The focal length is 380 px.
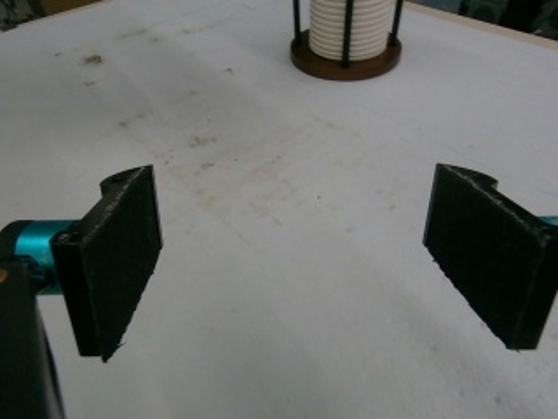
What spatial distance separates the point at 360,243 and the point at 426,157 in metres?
0.093

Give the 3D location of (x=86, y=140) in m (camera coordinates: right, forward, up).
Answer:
(-0.153, 0.294, 0.055)

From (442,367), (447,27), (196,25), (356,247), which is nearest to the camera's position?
(442,367)

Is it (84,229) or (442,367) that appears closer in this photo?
(84,229)

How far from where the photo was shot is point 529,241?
0.074m

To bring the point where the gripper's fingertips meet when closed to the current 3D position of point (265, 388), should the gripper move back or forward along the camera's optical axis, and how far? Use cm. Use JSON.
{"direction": "forward", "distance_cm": 4.9}

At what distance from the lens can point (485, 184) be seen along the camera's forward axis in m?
0.093

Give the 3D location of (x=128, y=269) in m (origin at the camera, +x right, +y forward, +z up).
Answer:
(-0.035, 0.086, -0.014)

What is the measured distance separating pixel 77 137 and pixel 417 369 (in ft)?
0.948

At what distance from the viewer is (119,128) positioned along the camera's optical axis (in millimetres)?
304

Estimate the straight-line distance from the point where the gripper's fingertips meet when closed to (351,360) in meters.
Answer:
0.088

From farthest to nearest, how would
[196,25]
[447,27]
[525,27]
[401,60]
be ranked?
1. [525,27]
2. [196,25]
3. [447,27]
4. [401,60]

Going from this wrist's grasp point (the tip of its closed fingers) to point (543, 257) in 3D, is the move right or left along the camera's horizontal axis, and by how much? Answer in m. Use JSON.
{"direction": "right", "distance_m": 0.045}

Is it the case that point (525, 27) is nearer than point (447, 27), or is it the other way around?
point (447, 27)

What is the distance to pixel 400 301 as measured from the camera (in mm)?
189

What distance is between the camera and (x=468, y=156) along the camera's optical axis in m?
0.264

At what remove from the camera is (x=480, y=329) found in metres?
0.178

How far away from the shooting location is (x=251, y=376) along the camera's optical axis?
0.166 m

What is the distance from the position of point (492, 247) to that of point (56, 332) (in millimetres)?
192

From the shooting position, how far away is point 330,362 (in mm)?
169

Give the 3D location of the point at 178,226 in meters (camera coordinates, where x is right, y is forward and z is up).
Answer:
(-0.061, 0.228, -0.010)

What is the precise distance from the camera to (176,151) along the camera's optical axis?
28.0cm

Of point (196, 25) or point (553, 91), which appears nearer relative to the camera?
point (553, 91)

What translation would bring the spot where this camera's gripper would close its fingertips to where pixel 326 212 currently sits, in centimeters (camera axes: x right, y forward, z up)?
(2.5, 11.9, 0.5)

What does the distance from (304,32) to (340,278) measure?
29.2cm

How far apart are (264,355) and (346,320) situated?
0.042 metres

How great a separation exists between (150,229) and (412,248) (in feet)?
0.502
